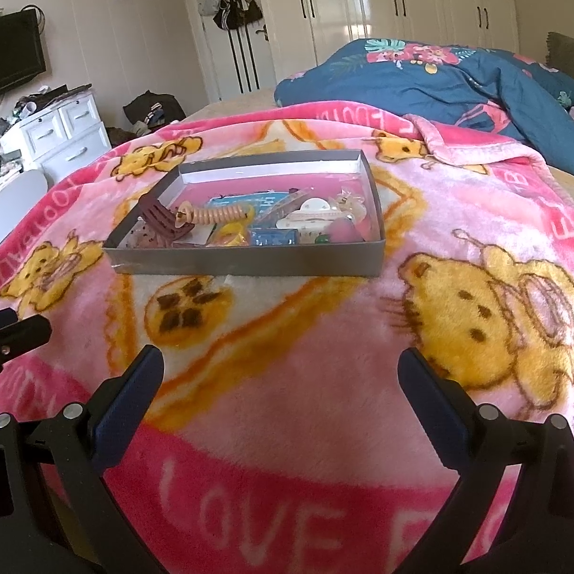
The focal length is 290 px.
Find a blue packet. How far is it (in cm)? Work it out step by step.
Position in the image: (274, 237)
Opposite edges: (249, 237), (298, 237)
Apparent size = 298 - 249 = 49 px
Actual size ≈ 4.5 cm
Depth = focal length · actual size / apparent size = 290 · 4.5 / 49 = 26.6 cm
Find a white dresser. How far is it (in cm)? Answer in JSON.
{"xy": [60, 133], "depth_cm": 104.3}
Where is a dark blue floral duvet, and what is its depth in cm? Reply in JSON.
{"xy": [449, 76], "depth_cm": 43.5}
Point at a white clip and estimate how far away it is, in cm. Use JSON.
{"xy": [314, 211], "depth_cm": 29.3}
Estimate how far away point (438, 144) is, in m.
0.41
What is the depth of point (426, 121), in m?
0.44
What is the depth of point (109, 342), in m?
0.23
